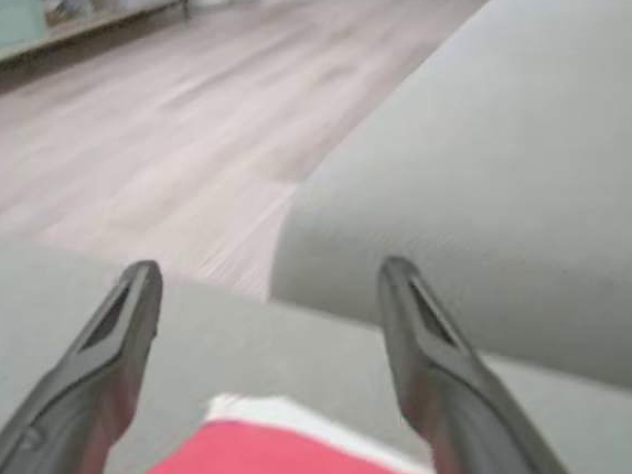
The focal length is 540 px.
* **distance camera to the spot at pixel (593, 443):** 26 centimetres
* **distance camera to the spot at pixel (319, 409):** 27 centimetres
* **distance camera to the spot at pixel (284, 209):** 118 centimetres
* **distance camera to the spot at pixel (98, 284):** 39 centimetres
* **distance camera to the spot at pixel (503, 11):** 101 centimetres
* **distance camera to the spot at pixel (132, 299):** 9 centimetres
